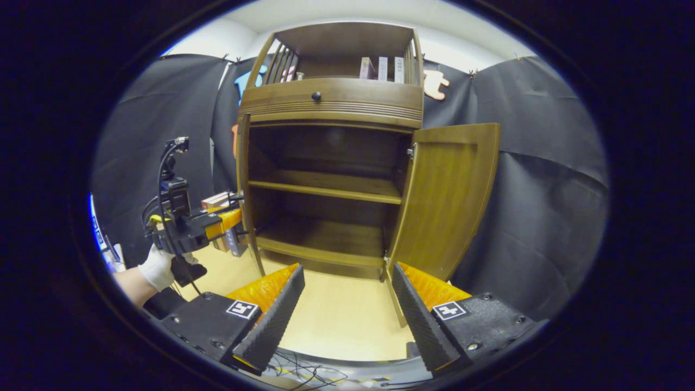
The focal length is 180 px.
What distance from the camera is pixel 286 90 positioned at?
38.7 centimetres

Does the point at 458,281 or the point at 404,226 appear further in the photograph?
the point at 458,281

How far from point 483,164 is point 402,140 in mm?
494

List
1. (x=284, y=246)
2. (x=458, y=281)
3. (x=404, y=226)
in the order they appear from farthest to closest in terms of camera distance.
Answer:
(x=458, y=281) → (x=284, y=246) → (x=404, y=226)

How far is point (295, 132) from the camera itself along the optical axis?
74.5 cm

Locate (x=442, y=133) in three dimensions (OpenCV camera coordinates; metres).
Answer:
(0.184, -0.146, 0.282)

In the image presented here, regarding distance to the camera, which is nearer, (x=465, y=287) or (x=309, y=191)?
(x=309, y=191)

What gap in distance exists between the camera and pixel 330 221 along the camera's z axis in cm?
88.5

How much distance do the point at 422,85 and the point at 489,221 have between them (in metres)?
0.839

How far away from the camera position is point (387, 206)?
0.822 m

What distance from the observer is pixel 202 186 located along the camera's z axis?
756mm

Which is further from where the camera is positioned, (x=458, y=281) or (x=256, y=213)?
(x=458, y=281)

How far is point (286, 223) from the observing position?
0.806m

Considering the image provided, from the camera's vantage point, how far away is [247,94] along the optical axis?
0.386m

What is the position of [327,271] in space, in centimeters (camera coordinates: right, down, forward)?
(-8.8, 33.2, 64.8)

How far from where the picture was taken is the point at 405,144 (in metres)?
0.523

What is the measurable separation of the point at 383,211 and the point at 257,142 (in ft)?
2.233

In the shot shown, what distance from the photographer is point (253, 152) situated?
567mm

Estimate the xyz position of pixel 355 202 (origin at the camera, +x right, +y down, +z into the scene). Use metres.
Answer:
(0.033, 0.020, 0.856)

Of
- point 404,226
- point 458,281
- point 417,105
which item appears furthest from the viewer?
point 458,281

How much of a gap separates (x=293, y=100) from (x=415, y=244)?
1.793ft

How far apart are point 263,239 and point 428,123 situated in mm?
1117

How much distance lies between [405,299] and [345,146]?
0.753 metres
